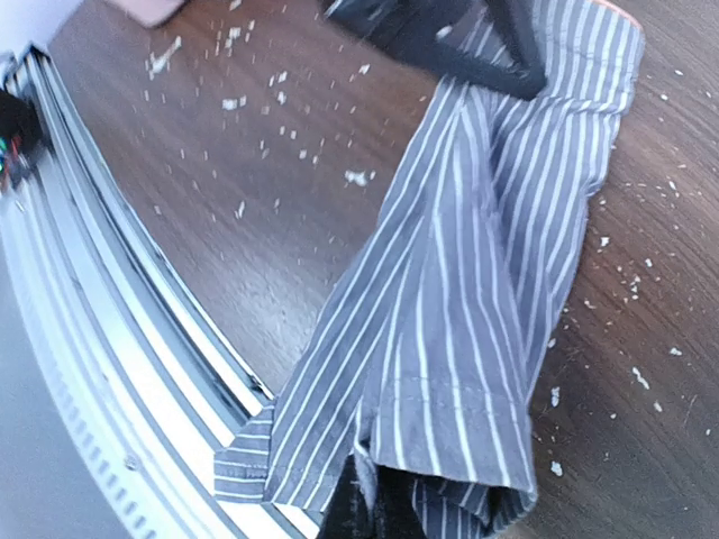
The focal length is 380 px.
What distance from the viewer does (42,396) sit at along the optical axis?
0.22 meters

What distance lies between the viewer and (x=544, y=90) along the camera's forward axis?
15.3 cm

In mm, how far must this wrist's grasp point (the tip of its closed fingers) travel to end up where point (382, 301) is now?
74

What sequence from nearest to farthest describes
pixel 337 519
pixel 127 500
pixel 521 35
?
1. pixel 337 519
2. pixel 521 35
3. pixel 127 500

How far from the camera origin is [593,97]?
0.480ft

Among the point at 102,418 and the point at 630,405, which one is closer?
the point at 630,405

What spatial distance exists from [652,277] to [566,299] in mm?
44

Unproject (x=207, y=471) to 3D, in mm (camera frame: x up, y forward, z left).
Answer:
(-110, 173, 84)

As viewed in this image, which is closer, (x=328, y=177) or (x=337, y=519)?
(x=337, y=519)

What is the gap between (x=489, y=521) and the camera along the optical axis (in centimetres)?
10.4

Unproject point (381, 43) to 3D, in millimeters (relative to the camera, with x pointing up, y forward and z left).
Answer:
(76, 114, -6)

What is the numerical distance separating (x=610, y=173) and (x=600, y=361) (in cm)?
8.5

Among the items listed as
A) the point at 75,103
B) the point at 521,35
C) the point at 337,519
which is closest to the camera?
the point at 337,519

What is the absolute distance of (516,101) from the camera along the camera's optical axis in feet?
0.52

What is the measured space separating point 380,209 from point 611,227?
0.350 feet

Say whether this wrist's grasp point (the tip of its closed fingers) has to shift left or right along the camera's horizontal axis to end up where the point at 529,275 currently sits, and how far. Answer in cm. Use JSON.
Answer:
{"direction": "right", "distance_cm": 6.2}

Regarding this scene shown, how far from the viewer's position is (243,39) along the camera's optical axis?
0.727ft

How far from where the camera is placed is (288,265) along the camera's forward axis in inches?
7.11

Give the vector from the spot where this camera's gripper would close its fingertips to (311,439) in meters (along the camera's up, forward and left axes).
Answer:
(-0.015, 0.050, 0.023)

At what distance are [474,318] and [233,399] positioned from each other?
13.2 cm

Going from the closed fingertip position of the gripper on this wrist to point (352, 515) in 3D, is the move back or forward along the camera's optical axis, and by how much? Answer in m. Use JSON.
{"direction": "back", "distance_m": 0.028}

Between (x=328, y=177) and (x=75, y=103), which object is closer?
(x=328, y=177)

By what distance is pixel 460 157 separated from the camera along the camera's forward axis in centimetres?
14.3

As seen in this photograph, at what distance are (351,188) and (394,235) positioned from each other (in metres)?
0.04

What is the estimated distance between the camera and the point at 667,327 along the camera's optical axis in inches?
5.11

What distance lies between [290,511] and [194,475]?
0.193 ft

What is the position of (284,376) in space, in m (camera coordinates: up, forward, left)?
(-0.051, 0.171, 0.037)
